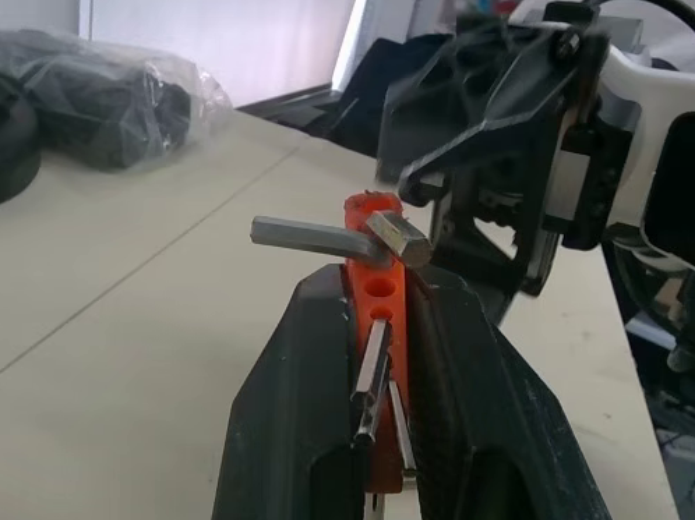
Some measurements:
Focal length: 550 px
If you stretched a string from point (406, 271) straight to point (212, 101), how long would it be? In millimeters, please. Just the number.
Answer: 568
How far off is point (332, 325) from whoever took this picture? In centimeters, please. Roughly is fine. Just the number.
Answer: 7
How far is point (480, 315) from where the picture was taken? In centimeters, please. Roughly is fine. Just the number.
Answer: 8
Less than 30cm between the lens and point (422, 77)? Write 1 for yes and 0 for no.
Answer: 1
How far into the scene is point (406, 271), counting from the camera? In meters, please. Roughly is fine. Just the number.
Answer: 0.09
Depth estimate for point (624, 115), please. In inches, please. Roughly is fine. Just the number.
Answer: 6
